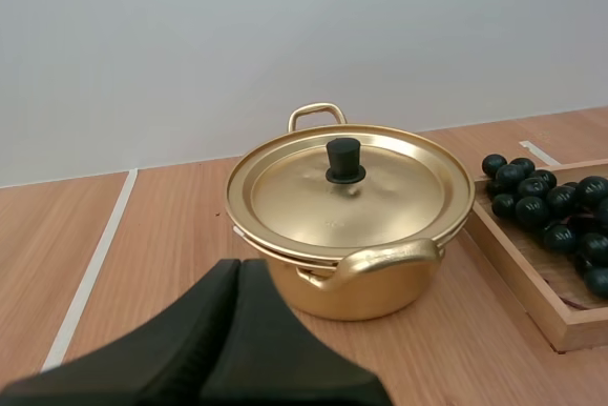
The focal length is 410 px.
**Hey, how wide's the black knob at (346, 170) in meters? Answer in JSON.**
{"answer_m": 0.02}

**How long is the black knob at (346, 170), as best you can tell in meters? Answer in JSON.**
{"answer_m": 0.03}

